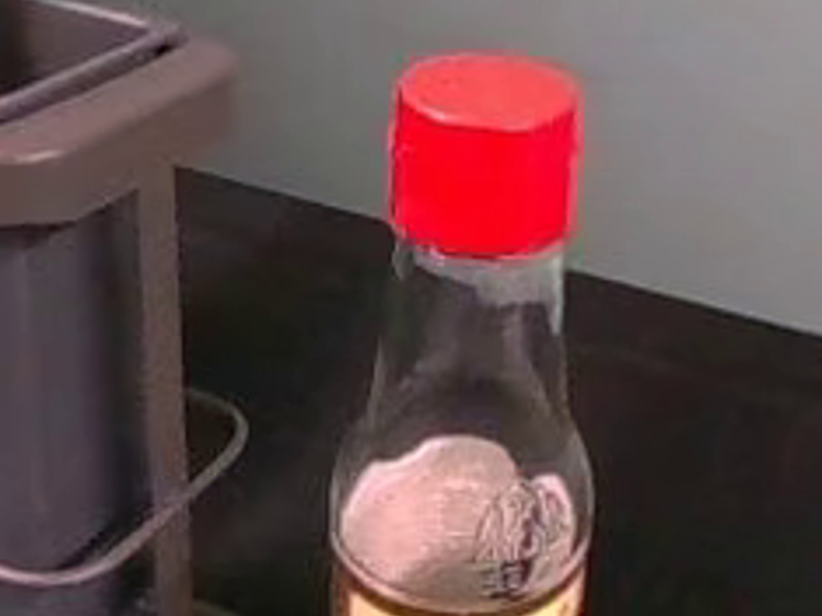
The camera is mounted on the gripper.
At what distance from the camera does the bottle at (463, 474) appear? Answer in a sentence.
The depth is 22.2 centimetres.
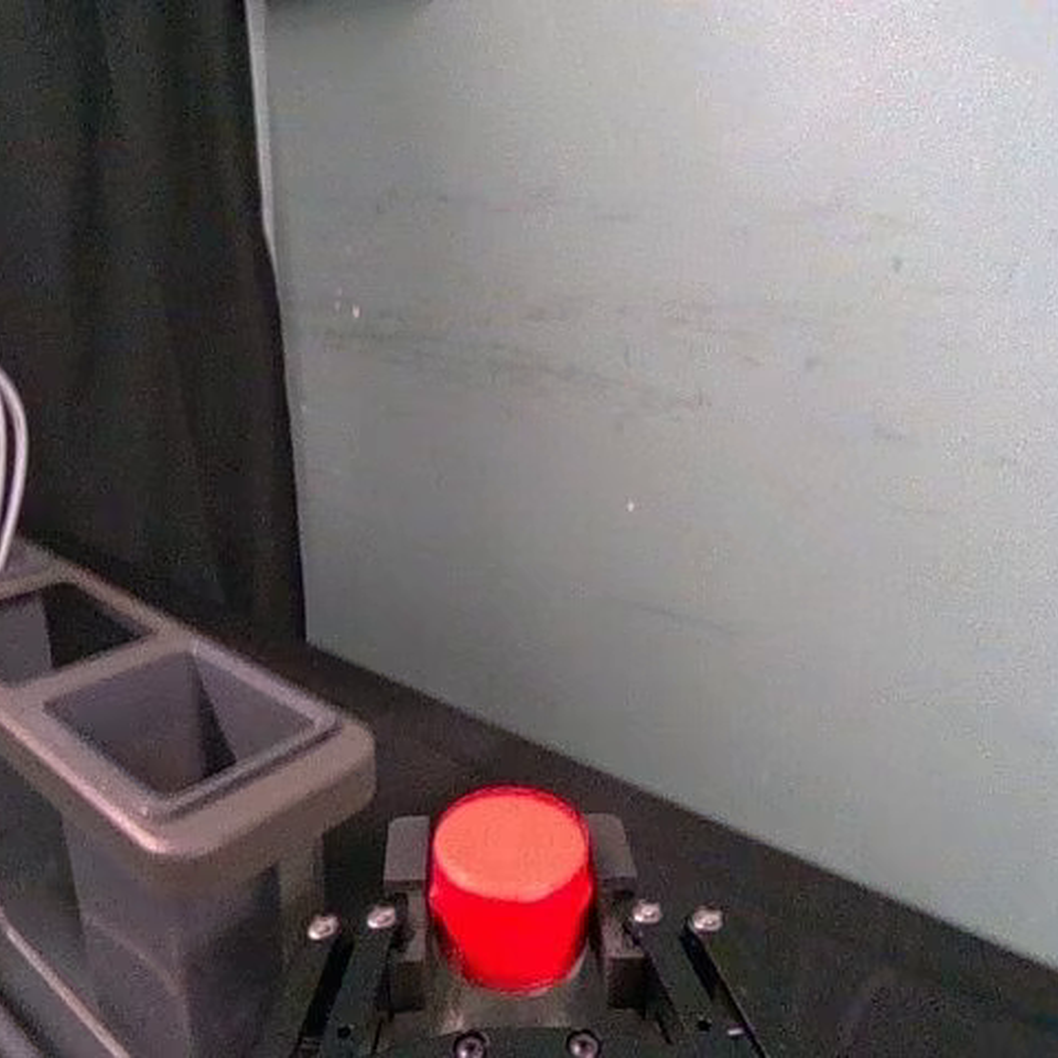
At what distance from the camera does the red cap at (508, 880) appear? Answer in a sentence.
The depth is 13.5 centimetres.
